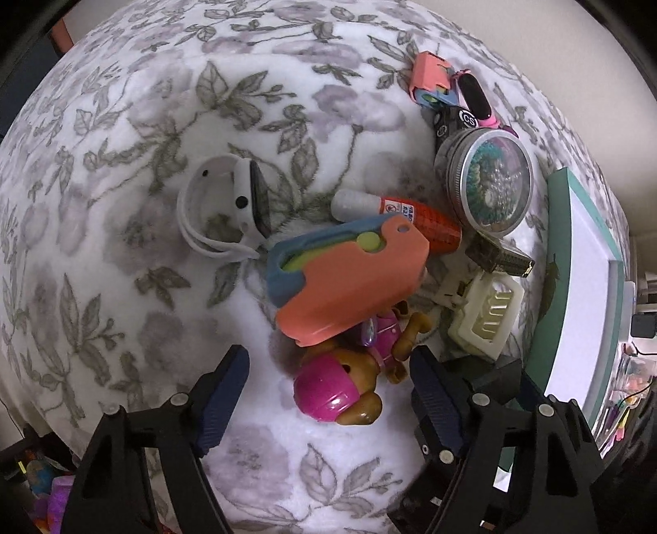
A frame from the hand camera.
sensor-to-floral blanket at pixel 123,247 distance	11.8 centimeters
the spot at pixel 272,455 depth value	12.4 centimeters
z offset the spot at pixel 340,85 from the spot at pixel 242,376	4.2 centimeters
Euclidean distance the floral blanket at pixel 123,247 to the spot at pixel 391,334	16.4 centimeters
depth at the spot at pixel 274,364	12.9 centimeters
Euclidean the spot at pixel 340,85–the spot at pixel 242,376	20.1 centimeters
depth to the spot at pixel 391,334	11.5 centimeters
